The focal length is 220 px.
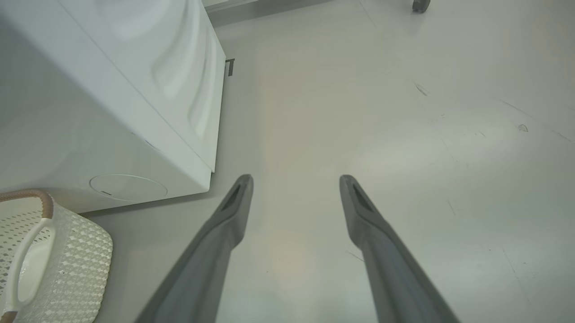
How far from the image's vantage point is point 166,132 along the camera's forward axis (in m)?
0.32

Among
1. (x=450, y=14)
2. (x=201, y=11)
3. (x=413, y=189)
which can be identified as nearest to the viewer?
(x=413, y=189)

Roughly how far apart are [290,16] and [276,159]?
2.125 feet

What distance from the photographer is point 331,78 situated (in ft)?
1.89

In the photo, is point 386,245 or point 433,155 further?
point 433,155

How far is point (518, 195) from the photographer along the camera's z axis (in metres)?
0.34

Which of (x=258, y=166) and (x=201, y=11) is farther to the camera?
(x=201, y=11)

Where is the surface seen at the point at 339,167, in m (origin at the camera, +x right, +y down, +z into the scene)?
(0.107, -0.022, 0.435)

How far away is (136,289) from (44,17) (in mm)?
399

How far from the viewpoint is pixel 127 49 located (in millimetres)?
265

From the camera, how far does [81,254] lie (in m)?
0.35

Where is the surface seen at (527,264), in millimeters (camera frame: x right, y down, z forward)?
(347, 124, 295)

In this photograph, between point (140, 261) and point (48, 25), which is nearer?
point (48, 25)

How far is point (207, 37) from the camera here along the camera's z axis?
0.55m

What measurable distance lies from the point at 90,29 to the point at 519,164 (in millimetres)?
638

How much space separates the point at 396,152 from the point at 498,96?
26.6 centimetres

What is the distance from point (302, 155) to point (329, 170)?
0.07 metres

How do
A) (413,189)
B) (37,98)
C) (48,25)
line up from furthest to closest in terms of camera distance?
(413,189)
(37,98)
(48,25)

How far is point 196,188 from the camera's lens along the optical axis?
0.40 m

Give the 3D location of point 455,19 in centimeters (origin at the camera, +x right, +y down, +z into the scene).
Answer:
(49.6, -46.1, 61.2)

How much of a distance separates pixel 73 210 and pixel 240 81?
505 millimetres

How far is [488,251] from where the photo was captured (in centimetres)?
31.3

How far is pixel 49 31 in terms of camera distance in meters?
0.17
